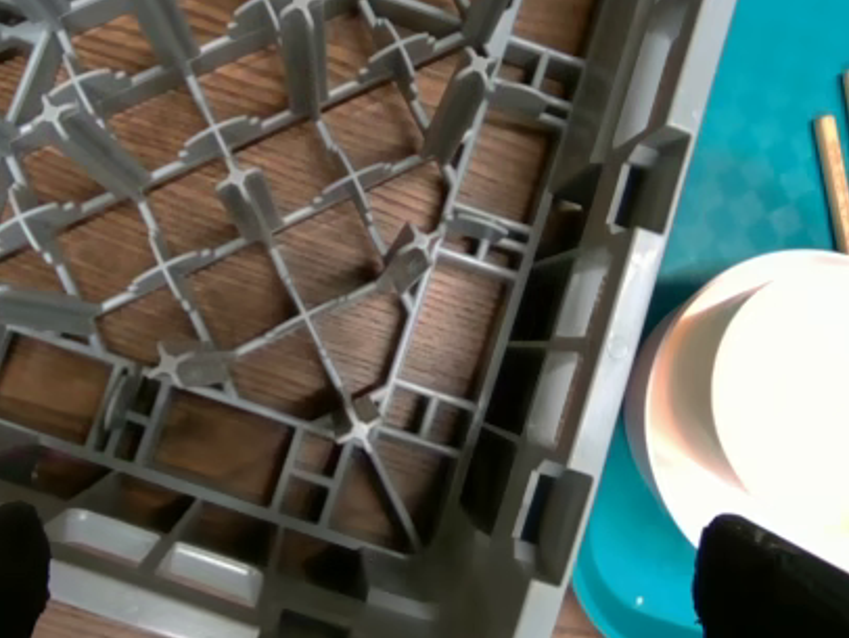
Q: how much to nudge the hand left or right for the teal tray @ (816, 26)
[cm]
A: right by 19.2 cm
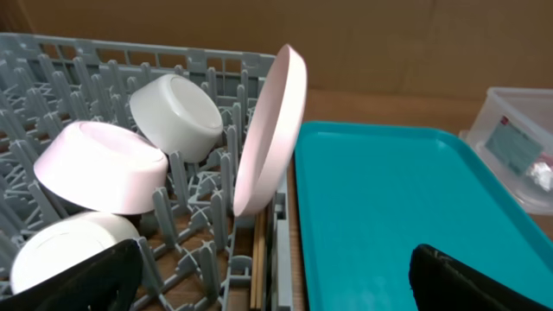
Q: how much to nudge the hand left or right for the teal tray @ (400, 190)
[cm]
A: right by 17.6 cm
